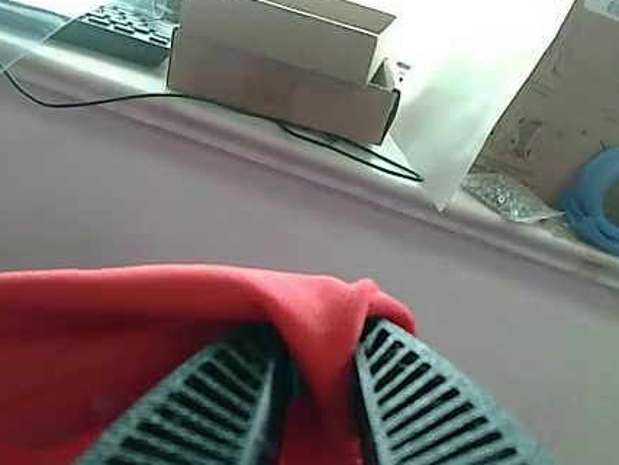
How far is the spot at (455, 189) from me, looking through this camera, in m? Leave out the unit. 0.526
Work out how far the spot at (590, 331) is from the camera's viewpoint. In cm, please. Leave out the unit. 60.3
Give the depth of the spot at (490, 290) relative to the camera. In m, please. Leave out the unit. 0.600
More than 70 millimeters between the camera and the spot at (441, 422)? Yep.
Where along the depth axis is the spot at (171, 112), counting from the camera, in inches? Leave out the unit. 22.3
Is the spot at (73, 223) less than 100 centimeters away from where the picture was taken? Yep.
